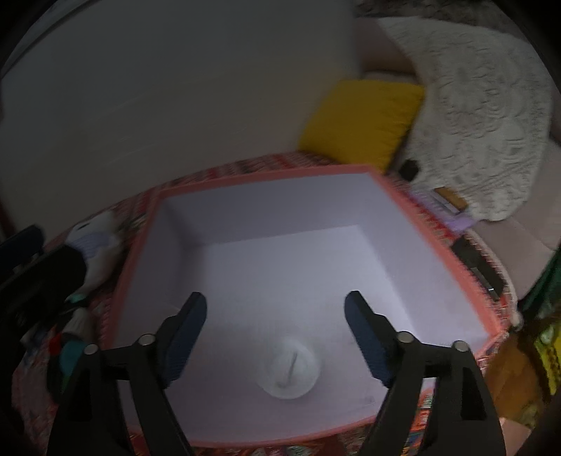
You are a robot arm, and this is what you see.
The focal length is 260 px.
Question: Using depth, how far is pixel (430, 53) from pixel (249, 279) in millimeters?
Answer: Best guess: 668 mm.

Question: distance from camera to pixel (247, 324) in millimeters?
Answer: About 267 mm.

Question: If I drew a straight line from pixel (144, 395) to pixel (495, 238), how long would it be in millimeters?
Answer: Roughly 514 mm.

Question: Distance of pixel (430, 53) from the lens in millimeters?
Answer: 419 mm or so.

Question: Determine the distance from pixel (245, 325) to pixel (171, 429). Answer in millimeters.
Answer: They're about 232 mm apart.

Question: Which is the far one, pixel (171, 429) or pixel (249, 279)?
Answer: The more distant is pixel (249, 279).

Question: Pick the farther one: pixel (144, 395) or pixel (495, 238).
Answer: Pixel (495, 238), by depth.

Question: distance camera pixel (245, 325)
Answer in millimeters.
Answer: Looks like 267 mm.

